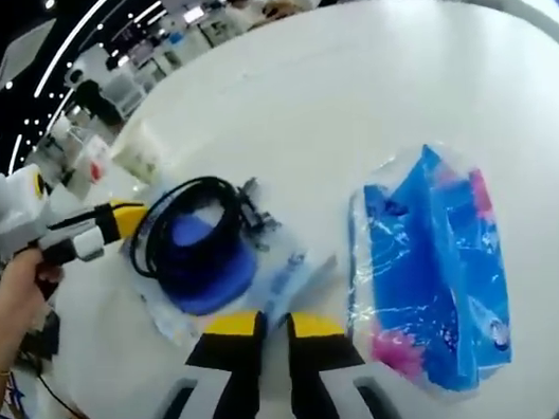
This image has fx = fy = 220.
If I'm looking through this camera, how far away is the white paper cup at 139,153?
22.1 cm

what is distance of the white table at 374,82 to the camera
22.2 cm

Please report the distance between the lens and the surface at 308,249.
14.9 cm

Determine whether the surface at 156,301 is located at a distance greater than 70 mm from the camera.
Yep

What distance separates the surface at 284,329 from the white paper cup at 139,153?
23.9 cm

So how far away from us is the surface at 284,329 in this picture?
12.5 cm

